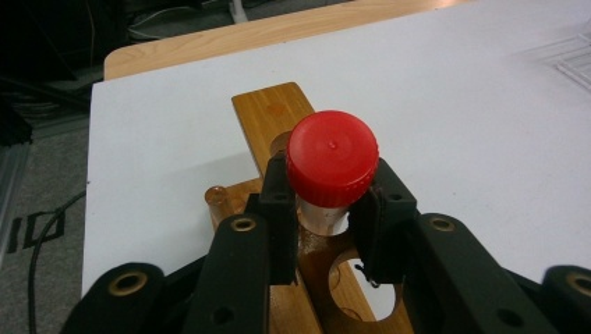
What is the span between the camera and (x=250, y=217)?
71 millimetres

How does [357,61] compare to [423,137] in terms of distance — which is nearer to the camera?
[423,137]

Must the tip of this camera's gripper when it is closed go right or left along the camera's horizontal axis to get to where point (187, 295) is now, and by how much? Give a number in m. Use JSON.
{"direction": "left", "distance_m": 0.032}

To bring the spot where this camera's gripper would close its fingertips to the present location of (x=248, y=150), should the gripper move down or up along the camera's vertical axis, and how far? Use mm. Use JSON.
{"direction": "up", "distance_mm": 21}

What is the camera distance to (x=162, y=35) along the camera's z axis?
1.533 m

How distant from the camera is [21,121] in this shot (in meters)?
1.073

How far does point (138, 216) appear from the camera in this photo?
20.7 cm

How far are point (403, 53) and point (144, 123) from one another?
10.40 inches

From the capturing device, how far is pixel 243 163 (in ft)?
0.765

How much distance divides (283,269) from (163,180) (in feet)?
0.574

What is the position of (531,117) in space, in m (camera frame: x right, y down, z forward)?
(0.203, -0.043, 0.258)

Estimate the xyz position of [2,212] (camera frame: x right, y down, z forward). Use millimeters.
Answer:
(-900, 137, 923)

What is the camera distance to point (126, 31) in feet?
4.745

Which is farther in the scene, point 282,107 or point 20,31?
point 20,31

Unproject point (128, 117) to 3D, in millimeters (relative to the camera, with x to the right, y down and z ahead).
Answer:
(-147, -44, 265)

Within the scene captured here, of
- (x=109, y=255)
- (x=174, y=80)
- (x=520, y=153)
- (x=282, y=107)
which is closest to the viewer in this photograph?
(x=282, y=107)

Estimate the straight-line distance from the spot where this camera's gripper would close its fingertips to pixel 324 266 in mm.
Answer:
33

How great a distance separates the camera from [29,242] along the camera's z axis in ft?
2.855

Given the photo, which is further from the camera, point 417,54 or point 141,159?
point 417,54

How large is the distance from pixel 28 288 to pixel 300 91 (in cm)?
101.9

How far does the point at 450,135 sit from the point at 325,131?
8.76 inches

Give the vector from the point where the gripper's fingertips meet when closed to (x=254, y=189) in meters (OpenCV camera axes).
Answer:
(-0.037, 0.007, 0.086)

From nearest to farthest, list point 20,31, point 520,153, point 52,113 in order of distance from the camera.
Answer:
point 520,153 → point 20,31 → point 52,113

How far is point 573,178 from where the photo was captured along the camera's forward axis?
220 mm

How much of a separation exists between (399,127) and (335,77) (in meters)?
0.084

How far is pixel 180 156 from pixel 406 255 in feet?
0.671

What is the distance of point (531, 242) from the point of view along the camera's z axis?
191 mm
